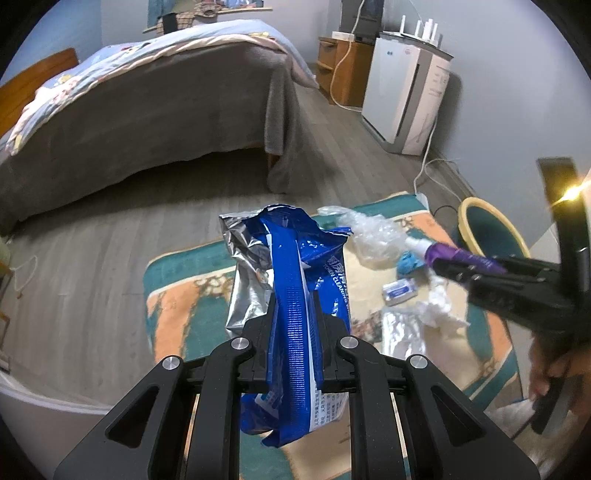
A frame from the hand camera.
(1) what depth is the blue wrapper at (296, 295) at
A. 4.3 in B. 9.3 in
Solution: A
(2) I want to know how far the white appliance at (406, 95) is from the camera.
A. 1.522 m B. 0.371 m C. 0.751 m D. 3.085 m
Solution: C
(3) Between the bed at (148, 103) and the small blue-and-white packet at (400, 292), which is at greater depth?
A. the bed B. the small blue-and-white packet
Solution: A
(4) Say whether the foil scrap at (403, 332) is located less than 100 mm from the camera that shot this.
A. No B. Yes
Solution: A
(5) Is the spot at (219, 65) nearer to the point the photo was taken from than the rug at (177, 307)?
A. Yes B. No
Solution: B
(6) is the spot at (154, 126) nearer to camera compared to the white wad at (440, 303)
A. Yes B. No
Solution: B
